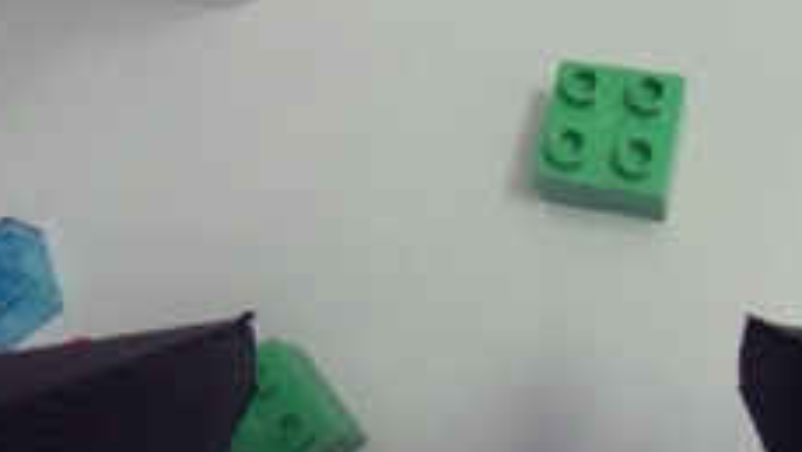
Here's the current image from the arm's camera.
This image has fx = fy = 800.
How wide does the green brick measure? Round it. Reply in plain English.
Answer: In reality, the green brick is 3 cm wide.
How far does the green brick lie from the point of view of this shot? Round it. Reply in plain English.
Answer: The distance between the lens and the green brick is 19 cm.
